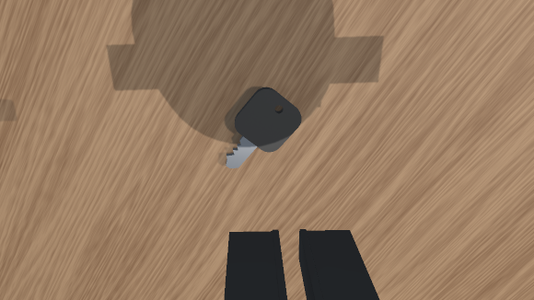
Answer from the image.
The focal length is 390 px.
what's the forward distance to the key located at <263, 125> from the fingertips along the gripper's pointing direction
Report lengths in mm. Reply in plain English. For the fingertips to be even with the key located at <263, 125>, the arm must advance 86 mm.
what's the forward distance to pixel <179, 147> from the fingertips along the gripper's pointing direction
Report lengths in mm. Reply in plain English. For the fingertips to be even with pixel <179, 147>, the arm must advance 89 mm.
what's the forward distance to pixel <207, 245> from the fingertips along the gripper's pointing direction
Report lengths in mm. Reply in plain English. For the fingertips to be even with pixel <207, 245>, the arm must advance 92 mm.
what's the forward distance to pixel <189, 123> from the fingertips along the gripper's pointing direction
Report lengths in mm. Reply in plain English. For the fingertips to be even with pixel <189, 123>, the arm must advance 88 mm.
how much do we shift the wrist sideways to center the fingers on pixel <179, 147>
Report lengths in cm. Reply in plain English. Relative to the jaws, the side-to-side position of pixel <179, 147> is 4.6 cm to the left.
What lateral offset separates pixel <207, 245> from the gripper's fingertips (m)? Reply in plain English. The off-center distance of pixel <207, 245> from the gripper centerline is 0.034 m to the left.
